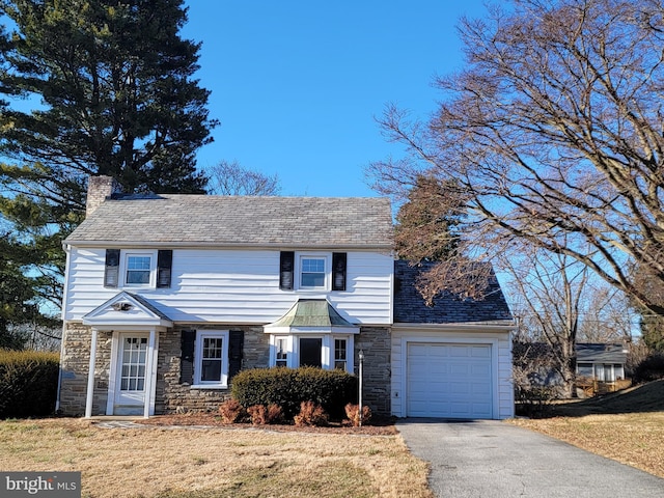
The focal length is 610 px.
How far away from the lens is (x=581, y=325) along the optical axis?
43625mm

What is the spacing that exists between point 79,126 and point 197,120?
5.81 meters

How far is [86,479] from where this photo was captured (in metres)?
8.41

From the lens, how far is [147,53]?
28625 millimetres

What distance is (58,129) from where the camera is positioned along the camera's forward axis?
26.3m

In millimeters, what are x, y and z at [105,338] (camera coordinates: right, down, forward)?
(-6405, 2535, 17188)

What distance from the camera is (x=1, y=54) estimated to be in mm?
26188

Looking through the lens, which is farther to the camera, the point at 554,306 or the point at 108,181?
the point at 554,306

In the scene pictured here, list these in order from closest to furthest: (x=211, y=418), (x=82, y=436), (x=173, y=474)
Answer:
1. (x=173, y=474)
2. (x=82, y=436)
3. (x=211, y=418)

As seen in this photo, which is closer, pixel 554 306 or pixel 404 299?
pixel 404 299

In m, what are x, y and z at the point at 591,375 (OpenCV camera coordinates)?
(16.22, 7.87, 37.97)

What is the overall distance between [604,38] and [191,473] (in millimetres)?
10077

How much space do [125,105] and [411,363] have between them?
61.0ft

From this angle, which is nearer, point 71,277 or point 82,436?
point 82,436

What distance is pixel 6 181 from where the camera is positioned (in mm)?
25031

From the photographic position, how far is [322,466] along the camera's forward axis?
9.34 metres

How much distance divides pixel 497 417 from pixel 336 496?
10.6 meters

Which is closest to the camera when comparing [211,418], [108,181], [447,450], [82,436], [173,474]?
[173,474]

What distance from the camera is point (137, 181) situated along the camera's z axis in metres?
27.2

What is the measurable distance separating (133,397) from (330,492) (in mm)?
10799

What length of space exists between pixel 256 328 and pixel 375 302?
3422mm

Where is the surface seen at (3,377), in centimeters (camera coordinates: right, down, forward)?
(-847, 330, 1569)

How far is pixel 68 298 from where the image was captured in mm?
17391
